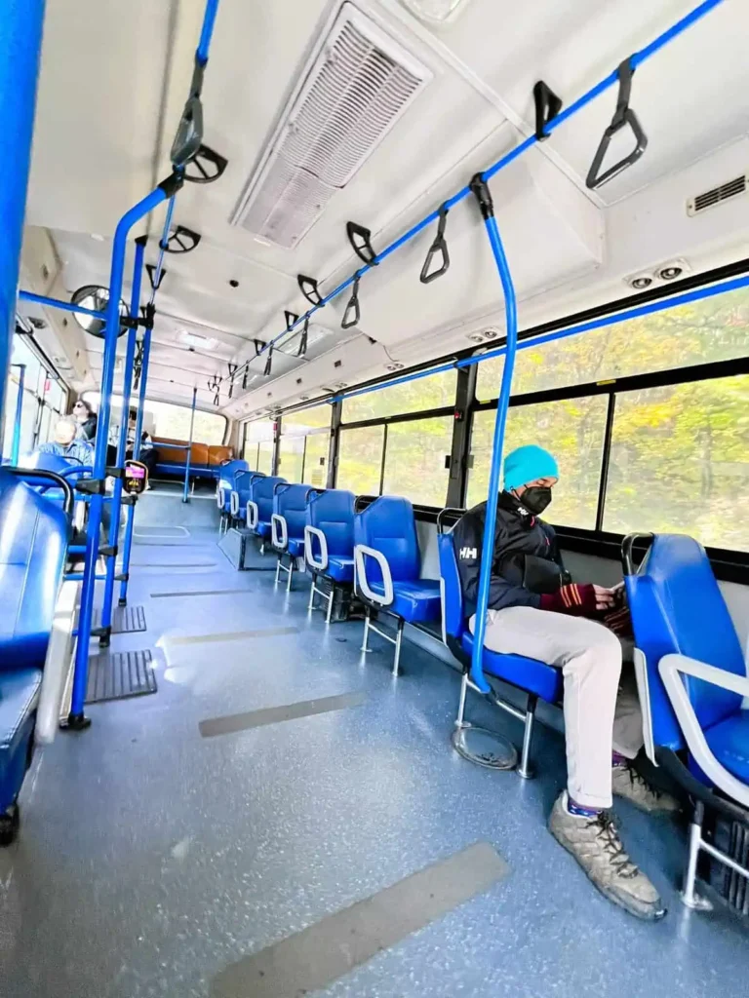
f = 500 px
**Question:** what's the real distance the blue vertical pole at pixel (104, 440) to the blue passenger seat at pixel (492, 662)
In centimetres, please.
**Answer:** 134.3 cm

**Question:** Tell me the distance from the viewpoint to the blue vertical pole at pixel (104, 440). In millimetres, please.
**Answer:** 1527 mm

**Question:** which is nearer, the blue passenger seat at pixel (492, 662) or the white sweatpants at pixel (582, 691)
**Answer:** the white sweatpants

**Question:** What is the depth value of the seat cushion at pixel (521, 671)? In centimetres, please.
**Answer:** 135.1 cm

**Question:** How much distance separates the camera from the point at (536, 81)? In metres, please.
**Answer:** 1.190 m

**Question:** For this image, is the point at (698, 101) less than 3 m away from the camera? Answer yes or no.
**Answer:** yes

